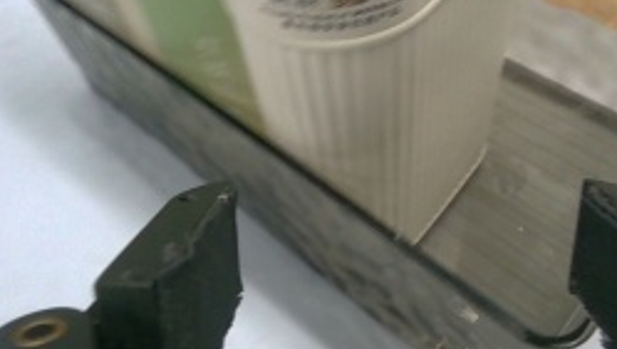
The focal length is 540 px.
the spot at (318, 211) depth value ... 16.2 cm
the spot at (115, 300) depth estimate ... 7.0 cm
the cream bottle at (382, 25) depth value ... 11.4 cm
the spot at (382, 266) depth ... 15.3 cm
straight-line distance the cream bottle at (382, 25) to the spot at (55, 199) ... 19.7 cm
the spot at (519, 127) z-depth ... 24.2 cm
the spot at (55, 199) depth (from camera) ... 25.6 cm
